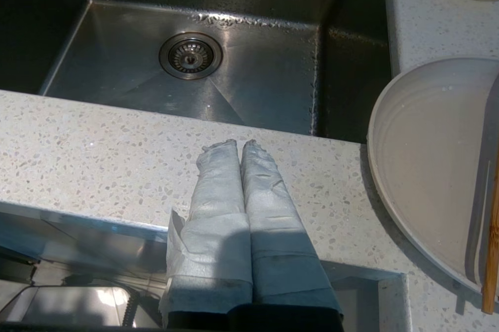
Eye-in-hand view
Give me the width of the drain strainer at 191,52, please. 11.7 centimetres
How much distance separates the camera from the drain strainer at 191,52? 60.4 centimetres
